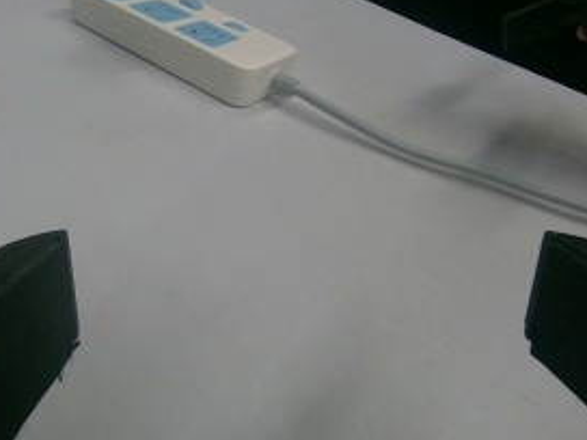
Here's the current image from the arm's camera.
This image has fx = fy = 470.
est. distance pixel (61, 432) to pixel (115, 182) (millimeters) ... 121
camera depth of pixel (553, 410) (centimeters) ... 19.8
